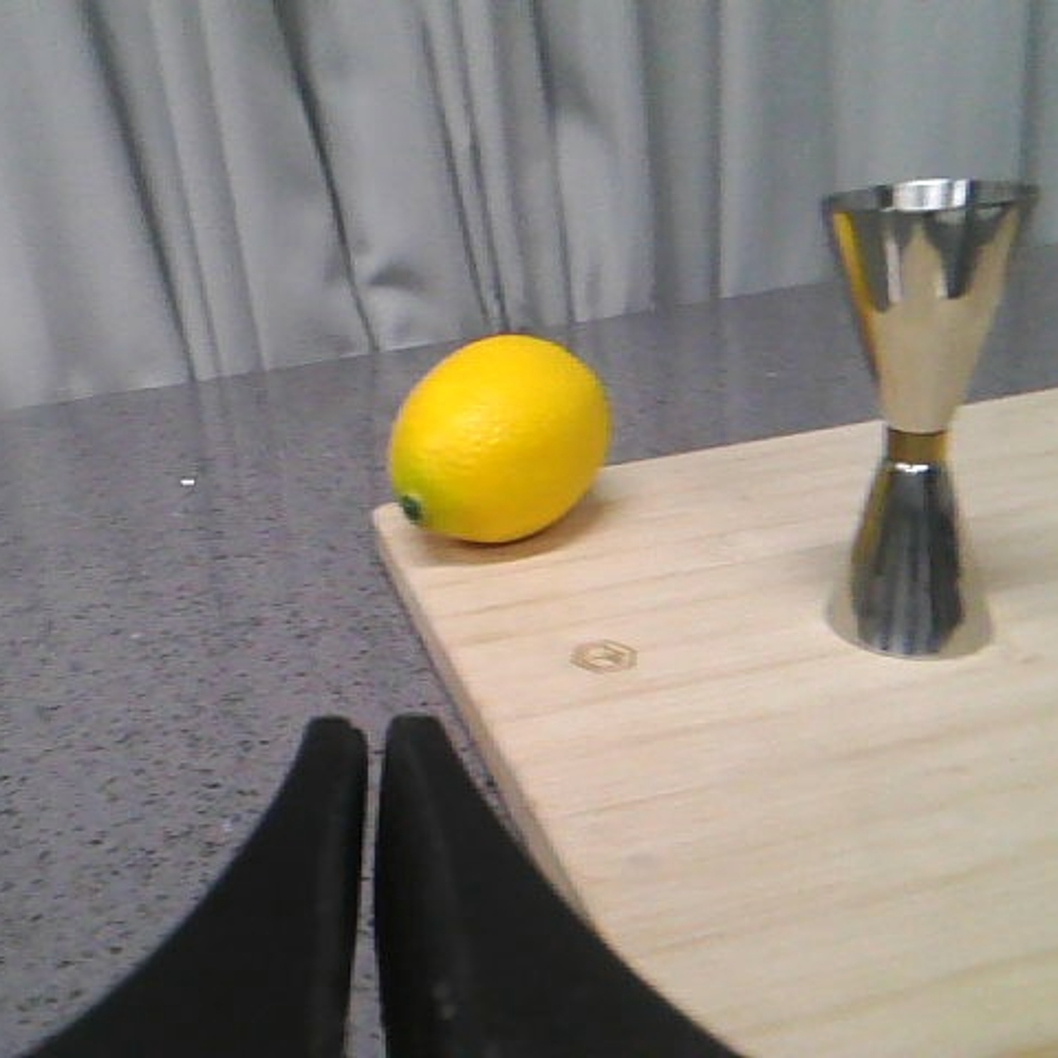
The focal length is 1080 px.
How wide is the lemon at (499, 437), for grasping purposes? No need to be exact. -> Approx. 8 cm.
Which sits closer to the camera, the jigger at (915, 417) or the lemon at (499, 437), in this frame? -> The jigger.
